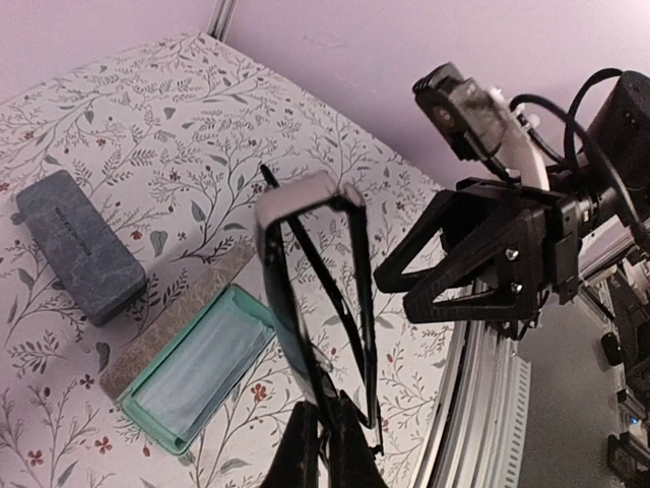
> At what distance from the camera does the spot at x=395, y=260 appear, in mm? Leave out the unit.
202
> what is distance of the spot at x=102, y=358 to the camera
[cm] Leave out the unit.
24.3
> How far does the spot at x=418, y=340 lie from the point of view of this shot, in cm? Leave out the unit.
40.2
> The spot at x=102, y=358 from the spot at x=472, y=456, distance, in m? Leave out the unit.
0.408
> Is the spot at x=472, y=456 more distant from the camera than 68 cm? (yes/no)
no
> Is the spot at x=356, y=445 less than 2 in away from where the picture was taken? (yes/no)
no
